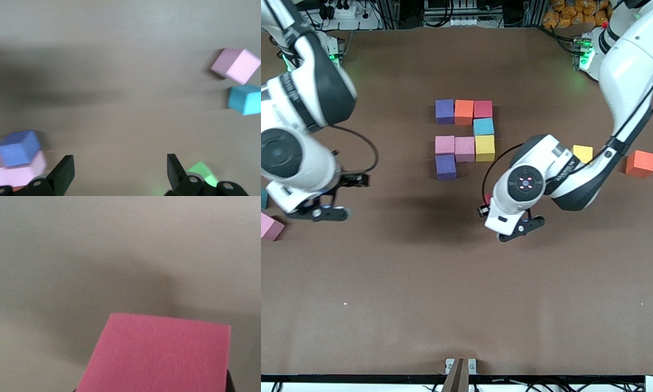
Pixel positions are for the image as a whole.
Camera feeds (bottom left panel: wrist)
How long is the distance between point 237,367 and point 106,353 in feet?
0.408

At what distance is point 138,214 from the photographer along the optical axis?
199mm

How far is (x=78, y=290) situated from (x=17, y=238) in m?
0.050

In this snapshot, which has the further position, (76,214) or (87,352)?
(87,352)

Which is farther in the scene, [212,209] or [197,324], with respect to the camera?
[212,209]

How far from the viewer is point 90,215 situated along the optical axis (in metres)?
0.205

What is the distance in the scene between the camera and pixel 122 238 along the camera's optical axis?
207 mm

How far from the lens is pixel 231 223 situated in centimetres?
19.1

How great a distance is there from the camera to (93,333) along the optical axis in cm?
23.7

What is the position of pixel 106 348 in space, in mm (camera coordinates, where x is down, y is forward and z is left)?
(23, 144, 10)

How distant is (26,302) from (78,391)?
12.4cm

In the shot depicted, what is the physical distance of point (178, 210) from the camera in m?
0.194

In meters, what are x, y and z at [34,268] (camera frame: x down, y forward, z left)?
(-0.017, 0.225, 0.062)

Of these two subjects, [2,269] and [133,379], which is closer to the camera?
[133,379]

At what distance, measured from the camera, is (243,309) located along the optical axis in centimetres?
21.1

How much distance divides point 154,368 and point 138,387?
0.037 feet

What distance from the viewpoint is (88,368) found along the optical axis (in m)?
0.136
